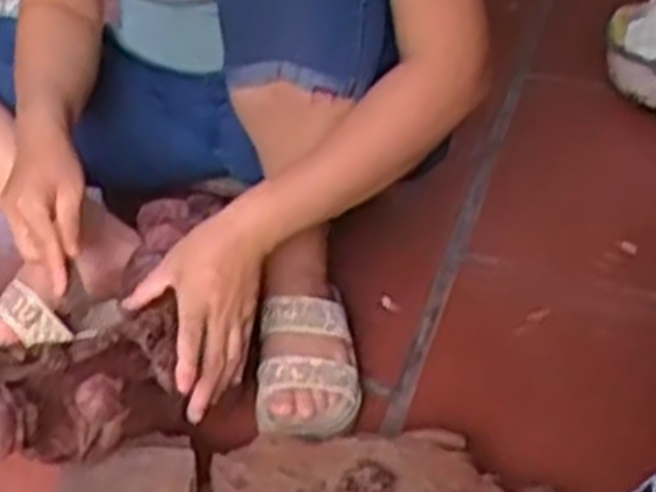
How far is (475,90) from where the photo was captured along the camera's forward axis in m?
0.967

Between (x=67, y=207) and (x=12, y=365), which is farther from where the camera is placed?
(x=67, y=207)

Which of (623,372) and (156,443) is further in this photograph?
(623,372)

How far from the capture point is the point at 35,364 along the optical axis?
774 mm

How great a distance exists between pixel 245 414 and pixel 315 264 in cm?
15.4

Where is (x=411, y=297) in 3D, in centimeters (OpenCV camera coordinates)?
(8.6, 5.4, 120.7)

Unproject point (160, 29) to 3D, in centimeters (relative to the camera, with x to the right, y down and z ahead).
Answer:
(-15.7, -20.4, 107.7)

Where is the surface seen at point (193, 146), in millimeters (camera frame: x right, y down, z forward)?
(-137, -102, 1171)

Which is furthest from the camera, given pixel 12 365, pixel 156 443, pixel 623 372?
pixel 623 372

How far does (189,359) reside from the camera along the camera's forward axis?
870 millimetres

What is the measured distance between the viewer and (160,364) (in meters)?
0.862

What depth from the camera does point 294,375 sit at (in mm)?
1015

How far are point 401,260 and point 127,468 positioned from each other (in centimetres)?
47.3

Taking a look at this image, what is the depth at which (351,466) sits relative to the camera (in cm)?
85.8

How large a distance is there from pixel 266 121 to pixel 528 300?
409mm

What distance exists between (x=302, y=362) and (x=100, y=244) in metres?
0.216

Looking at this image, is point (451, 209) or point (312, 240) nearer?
point (312, 240)

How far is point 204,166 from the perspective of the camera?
3.950ft

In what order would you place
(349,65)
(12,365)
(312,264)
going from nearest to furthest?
(12,365)
(349,65)
(312,264)

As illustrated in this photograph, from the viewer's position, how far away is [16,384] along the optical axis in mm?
754

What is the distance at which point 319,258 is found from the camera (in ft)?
3.481

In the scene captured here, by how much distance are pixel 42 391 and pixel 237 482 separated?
0.166m

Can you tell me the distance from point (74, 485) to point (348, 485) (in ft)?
0.649
